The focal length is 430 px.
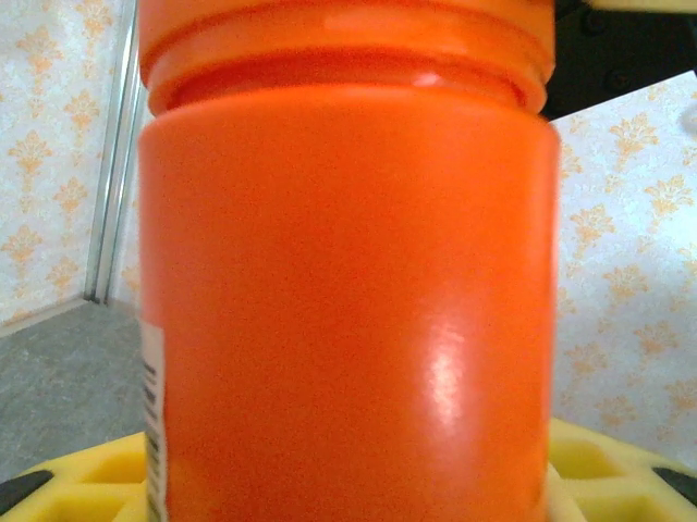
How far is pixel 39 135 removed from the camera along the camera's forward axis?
21.49 inches

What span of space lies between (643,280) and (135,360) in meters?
0.69

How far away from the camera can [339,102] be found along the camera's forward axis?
4.3 centimetres

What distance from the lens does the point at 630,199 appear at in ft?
1.82

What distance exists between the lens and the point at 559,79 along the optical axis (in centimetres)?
11.4

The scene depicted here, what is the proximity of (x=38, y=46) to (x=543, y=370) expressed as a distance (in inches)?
25.79

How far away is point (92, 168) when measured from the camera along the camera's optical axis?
648 millimetres

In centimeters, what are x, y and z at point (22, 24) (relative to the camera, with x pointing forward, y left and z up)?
(48.2, 36.4, 27.0)

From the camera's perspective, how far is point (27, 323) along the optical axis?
0.58 m

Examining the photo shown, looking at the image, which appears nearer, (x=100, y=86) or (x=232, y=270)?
(x=232, y=270)

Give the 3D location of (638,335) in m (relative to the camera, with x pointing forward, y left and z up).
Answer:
(0.587, -0.409, -0.102)

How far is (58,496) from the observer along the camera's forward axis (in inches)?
2.28

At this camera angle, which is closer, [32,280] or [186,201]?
[186,201]

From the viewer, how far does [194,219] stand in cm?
4.8

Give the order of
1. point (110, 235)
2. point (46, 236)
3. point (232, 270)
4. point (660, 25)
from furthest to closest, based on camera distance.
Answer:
point (110, 235)
point (46, 236)
point (660, 25)
point (232, 270)

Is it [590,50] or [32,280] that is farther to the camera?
[32,280]

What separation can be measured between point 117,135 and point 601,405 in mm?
829

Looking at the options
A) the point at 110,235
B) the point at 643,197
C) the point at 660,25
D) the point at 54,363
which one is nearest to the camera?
the point at 660,25

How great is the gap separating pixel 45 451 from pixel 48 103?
1.376 ft

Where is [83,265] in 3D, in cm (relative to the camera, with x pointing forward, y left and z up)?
(69.7, 42.6, -0.6)

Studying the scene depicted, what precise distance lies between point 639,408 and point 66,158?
0.89 metres

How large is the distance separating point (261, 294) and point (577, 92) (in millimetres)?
110

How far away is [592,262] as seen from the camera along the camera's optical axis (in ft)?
1.91
